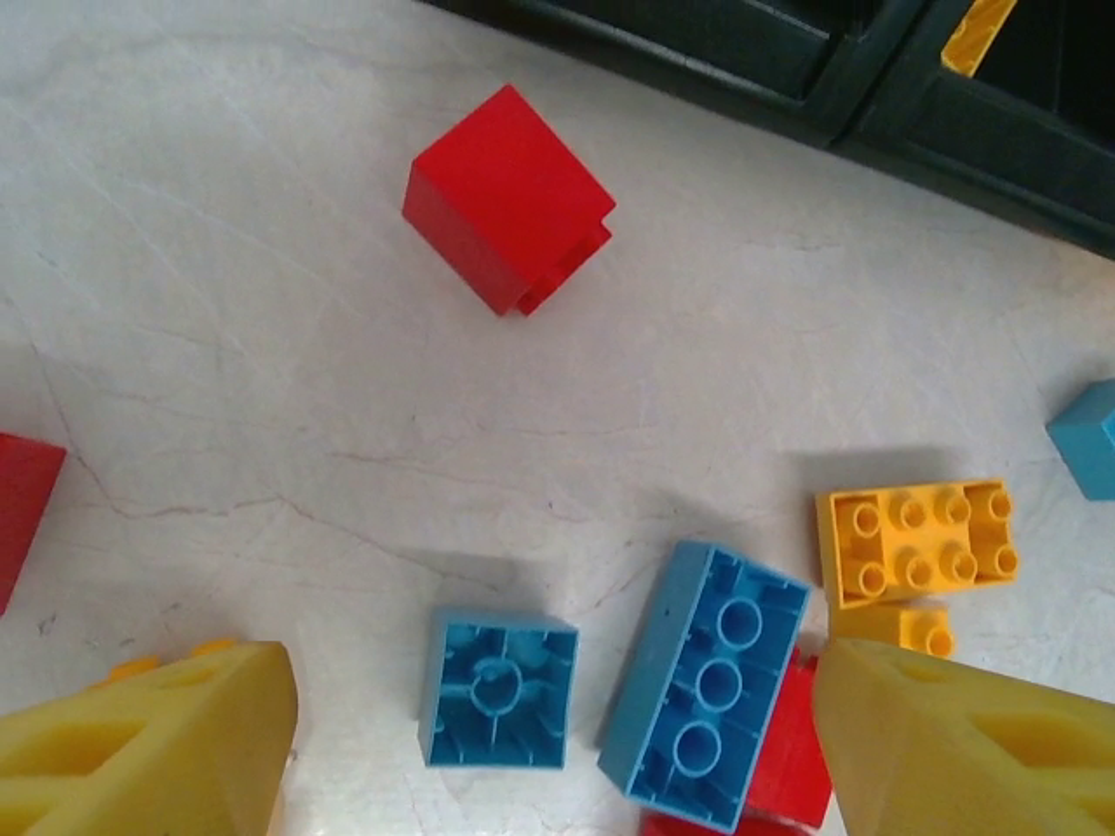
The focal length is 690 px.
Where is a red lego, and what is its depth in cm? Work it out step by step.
Pixel: (500, 199)
Edges: (444, 136), (571, 273)
Span in the image = sqrt((571 - 444)**2 + (273 - 136)**2) = 187 px
Actual span ~ 4.4 cm
Depth = focal length * actual span / span in the image = 690 * 4.4 / 187 = 16.2 cm
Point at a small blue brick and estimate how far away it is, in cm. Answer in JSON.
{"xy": [1082, 434], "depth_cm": 22.8}
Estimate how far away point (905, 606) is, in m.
0.189
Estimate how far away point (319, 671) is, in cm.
16.5
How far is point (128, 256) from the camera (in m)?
0.162
